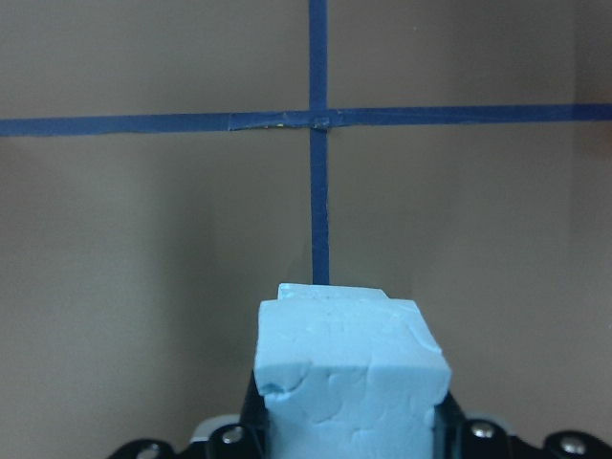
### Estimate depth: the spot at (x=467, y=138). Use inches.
10.1

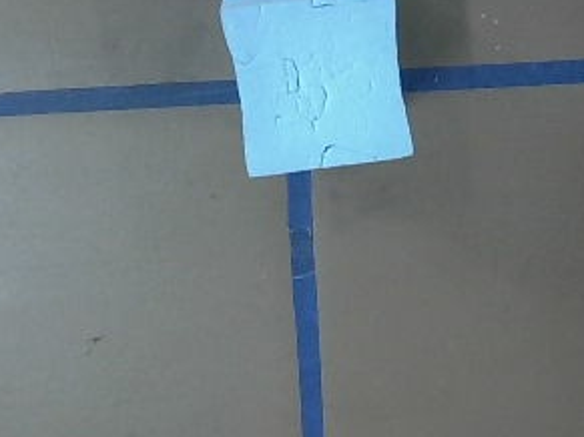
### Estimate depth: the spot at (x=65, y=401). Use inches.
16.9

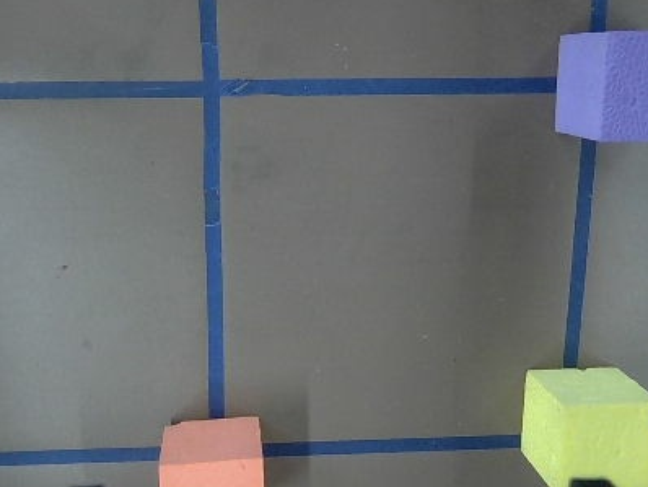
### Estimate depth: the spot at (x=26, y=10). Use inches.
16.8

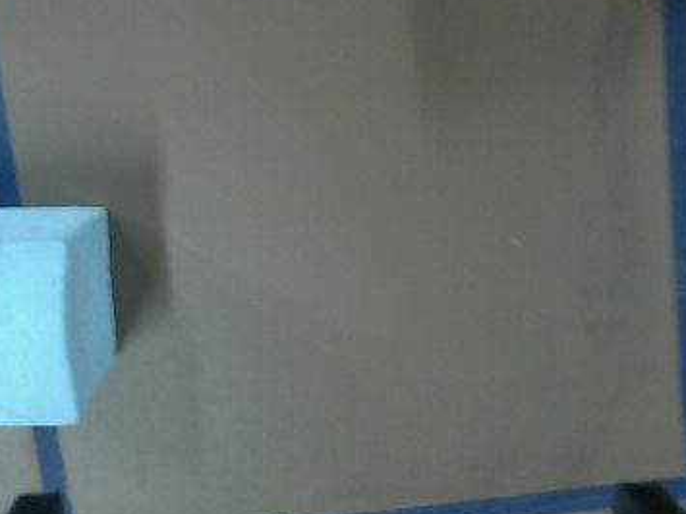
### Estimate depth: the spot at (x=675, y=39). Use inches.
12.5

